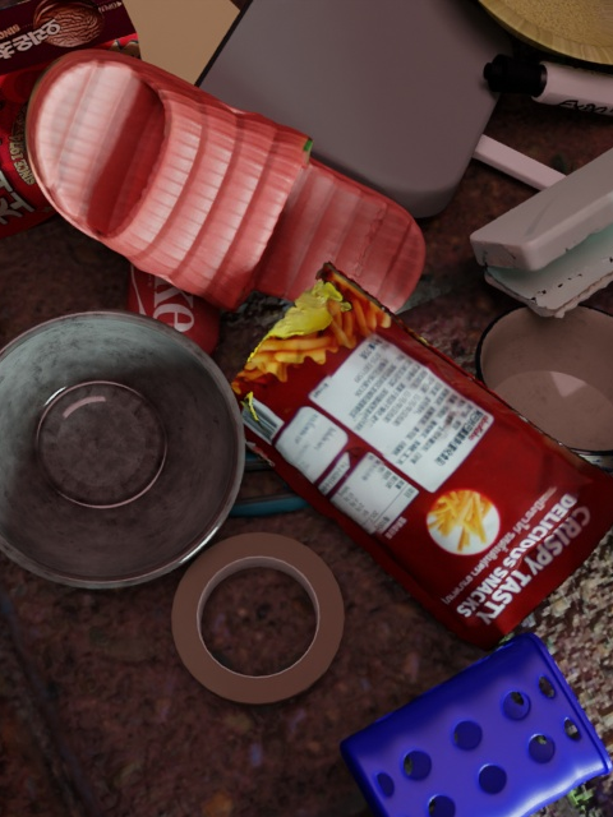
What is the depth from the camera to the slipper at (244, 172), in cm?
63.0
